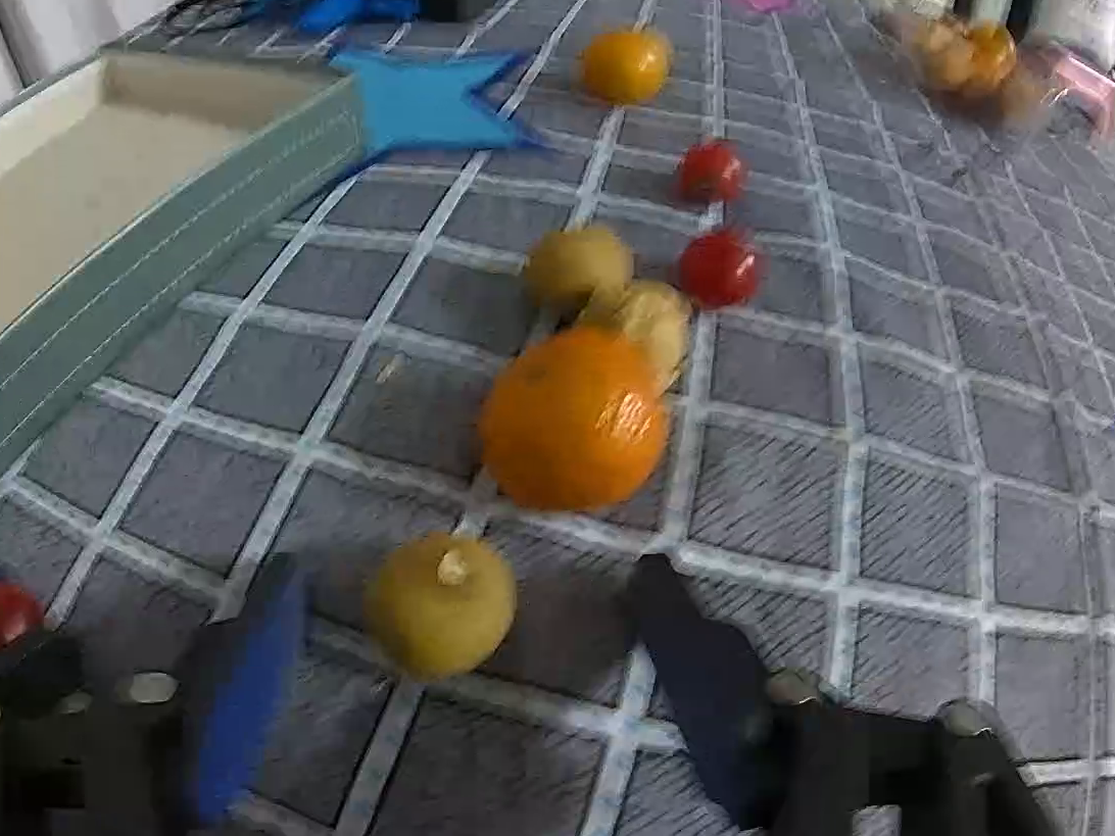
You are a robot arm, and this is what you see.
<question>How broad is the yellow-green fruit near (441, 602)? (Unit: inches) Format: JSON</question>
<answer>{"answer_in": 1.1}</answer>
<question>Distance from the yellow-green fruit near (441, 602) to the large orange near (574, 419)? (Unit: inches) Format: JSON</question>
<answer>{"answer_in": 1.6}</answer>
